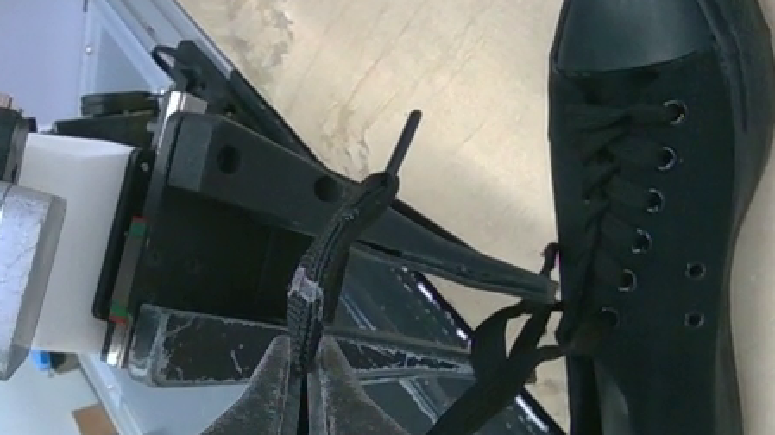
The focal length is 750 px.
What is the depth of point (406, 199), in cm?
46.1
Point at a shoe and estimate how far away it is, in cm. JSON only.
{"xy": [661, 85], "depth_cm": 27.2}
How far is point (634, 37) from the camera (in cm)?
27.8
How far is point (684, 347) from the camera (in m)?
0.292
